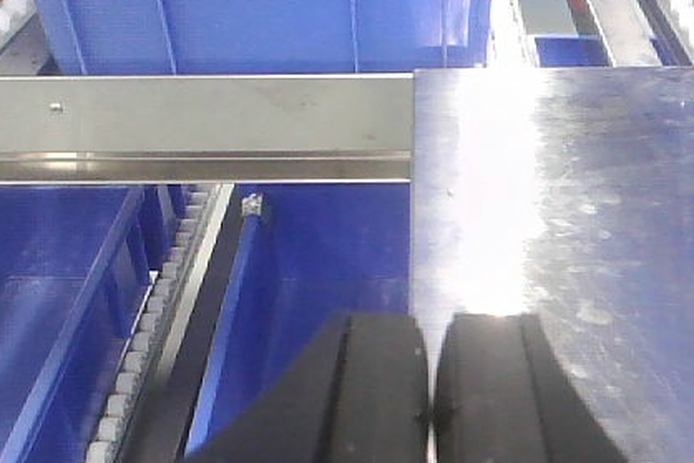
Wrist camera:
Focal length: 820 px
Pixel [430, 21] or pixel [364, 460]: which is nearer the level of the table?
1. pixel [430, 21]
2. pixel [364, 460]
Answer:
1
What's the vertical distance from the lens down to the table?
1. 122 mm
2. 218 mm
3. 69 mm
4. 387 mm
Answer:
2
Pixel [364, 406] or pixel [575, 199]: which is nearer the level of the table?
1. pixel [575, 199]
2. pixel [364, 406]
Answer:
1
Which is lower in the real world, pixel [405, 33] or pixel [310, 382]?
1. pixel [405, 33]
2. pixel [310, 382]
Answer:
1
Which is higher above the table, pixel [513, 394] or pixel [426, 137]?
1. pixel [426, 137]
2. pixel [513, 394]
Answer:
2
